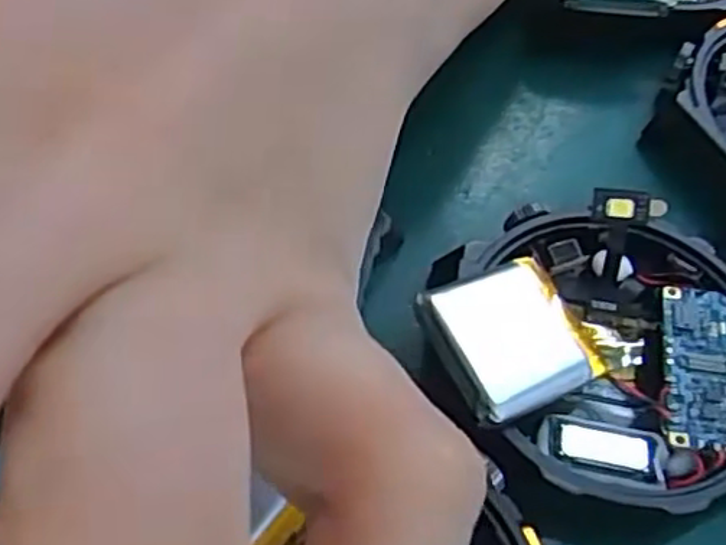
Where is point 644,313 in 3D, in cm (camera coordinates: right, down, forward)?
(4.4, 0.6, 13.4)

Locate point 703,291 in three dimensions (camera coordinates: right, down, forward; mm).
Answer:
(52, 3, 133)

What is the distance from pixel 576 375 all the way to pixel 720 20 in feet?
0.29

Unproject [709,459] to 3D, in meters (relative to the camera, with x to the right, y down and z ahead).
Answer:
(0.046, 0.025, 0.116)

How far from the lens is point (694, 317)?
131 mm

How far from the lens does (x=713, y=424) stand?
12.0cm

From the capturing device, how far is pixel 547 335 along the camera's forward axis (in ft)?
0.40

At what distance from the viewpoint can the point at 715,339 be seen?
128mm

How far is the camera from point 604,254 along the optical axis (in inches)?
5.26

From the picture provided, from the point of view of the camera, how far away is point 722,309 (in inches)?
5.15

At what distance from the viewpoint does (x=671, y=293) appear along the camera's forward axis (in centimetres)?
13.3

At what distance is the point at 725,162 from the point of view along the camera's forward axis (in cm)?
14.9

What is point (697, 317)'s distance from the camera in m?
0.13
